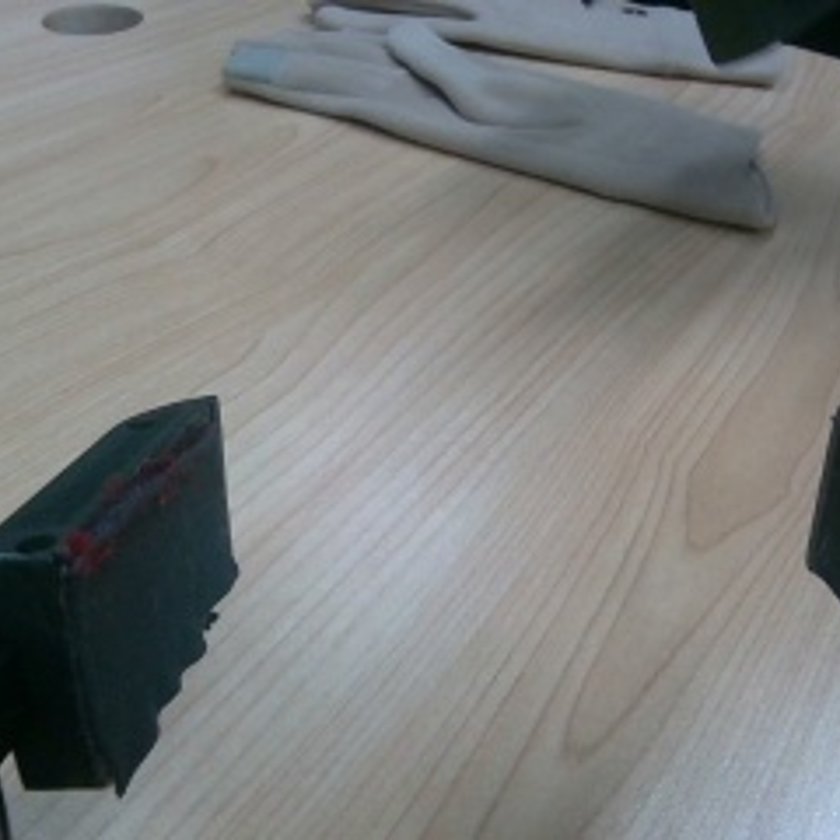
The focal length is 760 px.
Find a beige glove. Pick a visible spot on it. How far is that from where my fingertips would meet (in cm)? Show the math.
Where the fingertips would meet: at (516, 470), depth ≈ 11.4 cm
Beige glove: at (617, 145), depth ≈ 31.4 cm
Forward = object depth − fingertip depth = 31.4 − 11.4 = 20.0 cm
Right of the fingertips ≈ 5.9 cm
Down from the fingertips ≈ -12.2 cm
Distance = √(forward² + right² + down²) = √(20.0² + 5.9² + (-12.2)²) = 24.2 cm
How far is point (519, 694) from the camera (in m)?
0.15
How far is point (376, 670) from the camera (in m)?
0.15
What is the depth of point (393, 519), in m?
0.18
